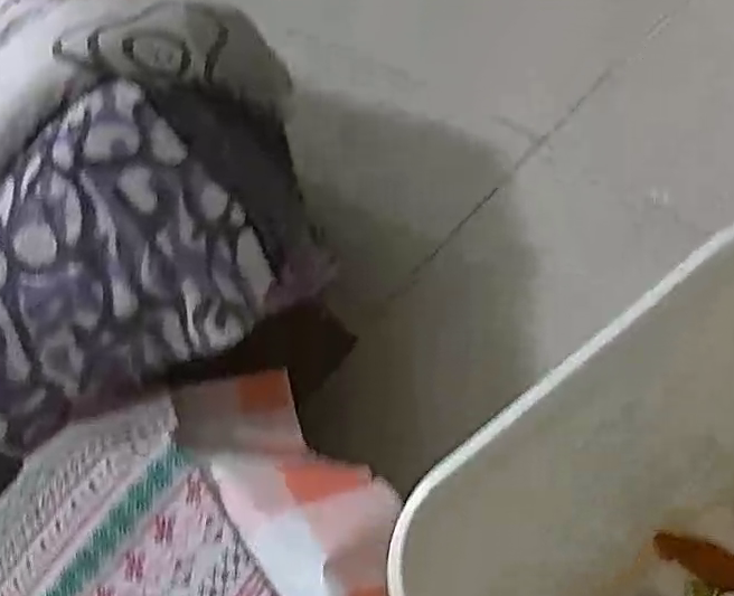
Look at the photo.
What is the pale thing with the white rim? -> It is a pale, open container with a rounded corner.
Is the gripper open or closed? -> No gripper is visible
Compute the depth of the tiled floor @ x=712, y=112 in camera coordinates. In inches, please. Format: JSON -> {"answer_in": 22.8}
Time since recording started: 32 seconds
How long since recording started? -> 32 seconds
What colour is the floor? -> Grey
